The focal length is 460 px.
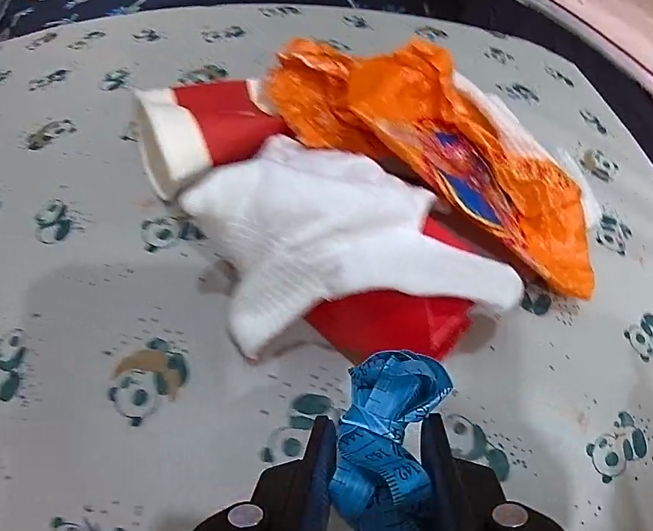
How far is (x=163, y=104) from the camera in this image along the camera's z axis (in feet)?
0.679

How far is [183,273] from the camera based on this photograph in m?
0.202

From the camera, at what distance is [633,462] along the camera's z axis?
16.0 centimetres

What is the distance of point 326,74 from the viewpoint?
21.4 centimetres

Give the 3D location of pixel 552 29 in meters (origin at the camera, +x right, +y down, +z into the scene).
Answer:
(0.349, -0.393, 0.613)

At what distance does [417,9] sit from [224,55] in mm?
515

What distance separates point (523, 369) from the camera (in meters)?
0.186

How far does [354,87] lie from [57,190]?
173 mm

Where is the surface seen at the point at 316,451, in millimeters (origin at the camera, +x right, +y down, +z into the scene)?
(-3, 42, 100)

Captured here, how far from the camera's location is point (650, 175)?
305 millimetres

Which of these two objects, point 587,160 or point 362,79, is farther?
point 587,160

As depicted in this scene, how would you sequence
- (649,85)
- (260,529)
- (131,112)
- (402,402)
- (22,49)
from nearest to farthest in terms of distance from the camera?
1. (260,529)
2. (402,402)
3. (131,112)
4. (22,49)
5. (649,85)

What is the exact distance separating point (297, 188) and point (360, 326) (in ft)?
0.185

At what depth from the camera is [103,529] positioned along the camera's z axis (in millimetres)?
133

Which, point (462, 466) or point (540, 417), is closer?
point (462, 466)

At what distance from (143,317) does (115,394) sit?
3.6 cm

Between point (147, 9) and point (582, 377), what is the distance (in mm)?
568

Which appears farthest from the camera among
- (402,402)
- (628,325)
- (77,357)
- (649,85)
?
(649,85)

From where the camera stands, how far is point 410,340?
0.527ft

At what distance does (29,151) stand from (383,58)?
0.744ft

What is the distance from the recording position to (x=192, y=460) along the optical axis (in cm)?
15.3

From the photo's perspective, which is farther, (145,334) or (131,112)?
(131,112)

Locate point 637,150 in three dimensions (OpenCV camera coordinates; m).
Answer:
(0.267, -0.108, 0.329)
